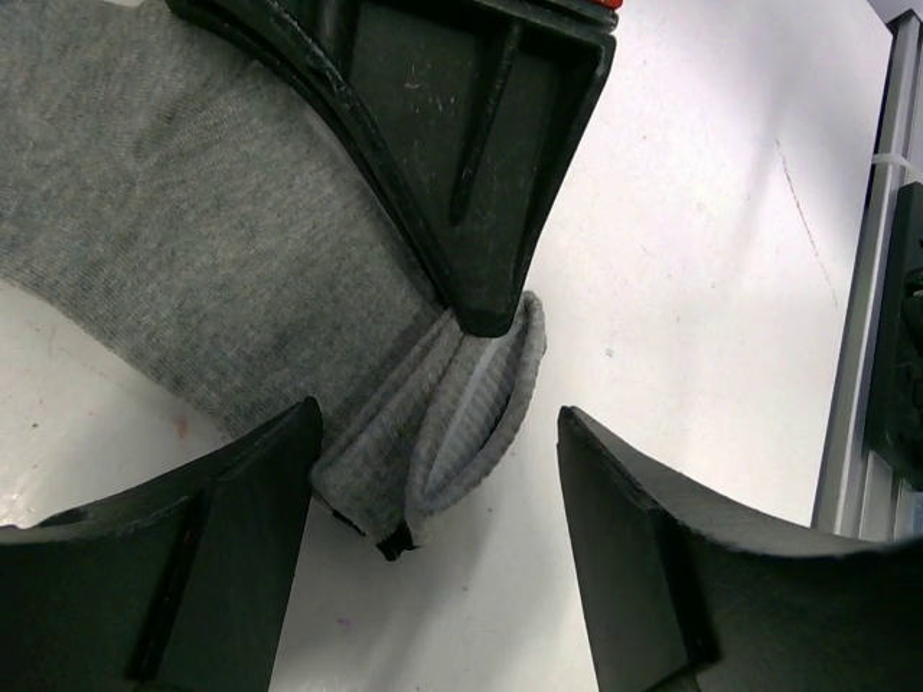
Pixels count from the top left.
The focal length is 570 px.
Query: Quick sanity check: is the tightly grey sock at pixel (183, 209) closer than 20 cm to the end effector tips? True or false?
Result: true
